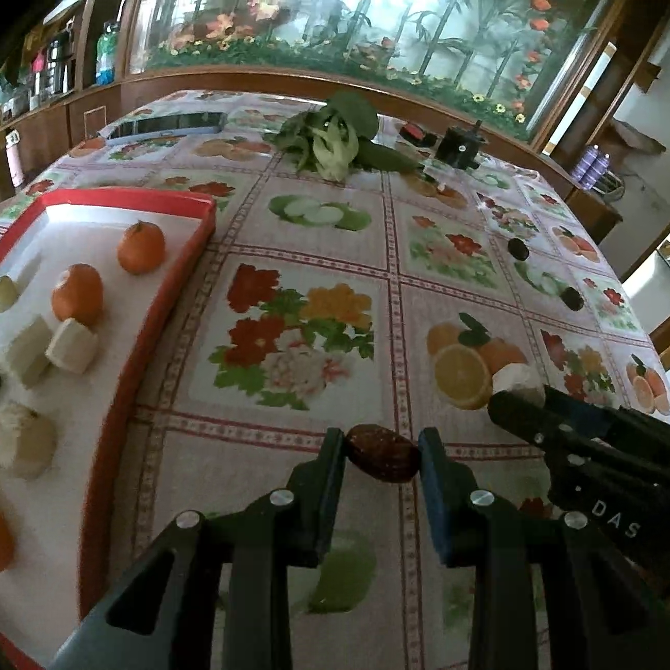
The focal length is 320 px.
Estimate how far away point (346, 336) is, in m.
0.18
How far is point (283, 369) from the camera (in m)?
0.16
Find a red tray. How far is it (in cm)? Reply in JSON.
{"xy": [184, 268], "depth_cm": 14.4}
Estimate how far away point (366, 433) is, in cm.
11.4
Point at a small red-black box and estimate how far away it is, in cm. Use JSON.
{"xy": [416, 134], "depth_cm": 41.6}
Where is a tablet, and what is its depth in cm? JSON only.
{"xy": [166, 127], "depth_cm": 25.3}
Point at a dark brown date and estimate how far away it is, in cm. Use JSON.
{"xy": [384, 460], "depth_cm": 10.7}
